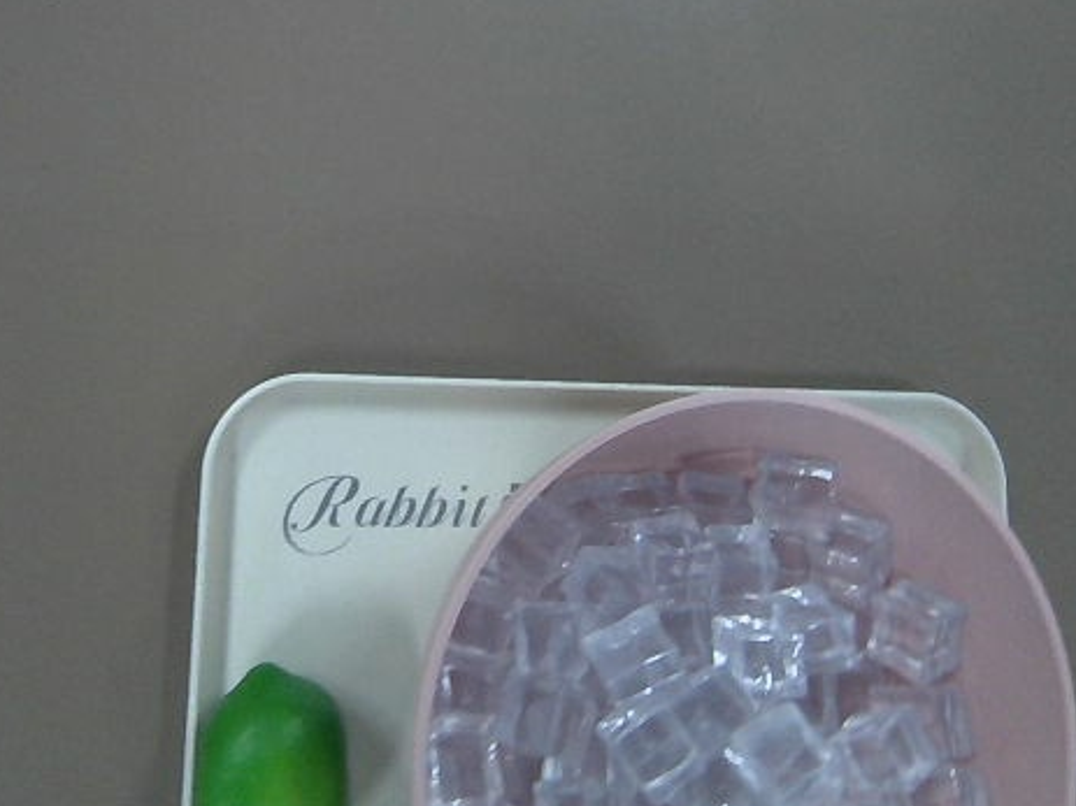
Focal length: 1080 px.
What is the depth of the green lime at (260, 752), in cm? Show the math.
True size ≈ 4.5 cm
Opposite edges: (198, 752), (345, 752)
Apparent size = 345 − 198 = 147 px
Depth = focal length × true size ÷ apparent size = 1080 × 4.5 ÷ 147 = 33.1 cm
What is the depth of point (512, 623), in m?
0.330
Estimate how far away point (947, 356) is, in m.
0.435
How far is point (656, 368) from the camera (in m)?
0.413
